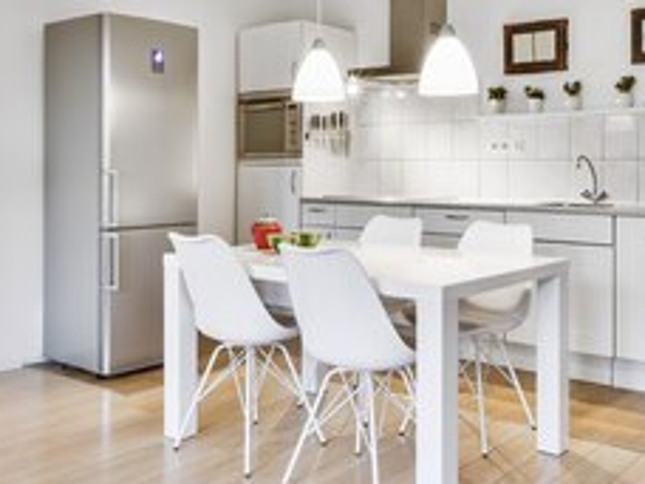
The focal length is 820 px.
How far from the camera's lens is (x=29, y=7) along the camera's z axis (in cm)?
446

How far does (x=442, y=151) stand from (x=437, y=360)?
289 cm

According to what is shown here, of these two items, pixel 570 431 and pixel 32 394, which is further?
pixel 32 394

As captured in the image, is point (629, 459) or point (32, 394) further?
point (32, 394)

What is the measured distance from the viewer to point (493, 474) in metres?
2.97

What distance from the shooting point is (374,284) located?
2.62 metres

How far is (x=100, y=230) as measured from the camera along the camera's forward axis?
431 centimetres

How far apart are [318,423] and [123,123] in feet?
6.53

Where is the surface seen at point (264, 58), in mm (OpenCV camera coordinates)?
(-375, -1238, 5403)

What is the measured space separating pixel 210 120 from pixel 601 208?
106 inches

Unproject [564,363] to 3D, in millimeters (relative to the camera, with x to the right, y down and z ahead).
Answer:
(928, 456, 3106)

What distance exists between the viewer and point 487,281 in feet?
8.79

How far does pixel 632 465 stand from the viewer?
9.88 ft

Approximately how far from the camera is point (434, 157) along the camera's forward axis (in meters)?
5.28

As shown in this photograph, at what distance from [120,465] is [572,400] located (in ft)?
6.71

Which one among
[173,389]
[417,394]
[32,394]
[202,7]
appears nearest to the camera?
[417,394]

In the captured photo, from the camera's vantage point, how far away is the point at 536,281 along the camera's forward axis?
10.0ft

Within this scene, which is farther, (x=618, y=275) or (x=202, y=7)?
(x=202, y=7)

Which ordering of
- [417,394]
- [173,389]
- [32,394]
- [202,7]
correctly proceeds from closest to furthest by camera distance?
[417,394]
[173,389]
[32,394]
[202,7]

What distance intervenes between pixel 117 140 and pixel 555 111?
246cm

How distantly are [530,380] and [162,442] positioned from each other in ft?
6.38

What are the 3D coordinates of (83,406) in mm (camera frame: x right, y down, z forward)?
(-1085, 740, 3905)

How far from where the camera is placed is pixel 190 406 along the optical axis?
11.1ft
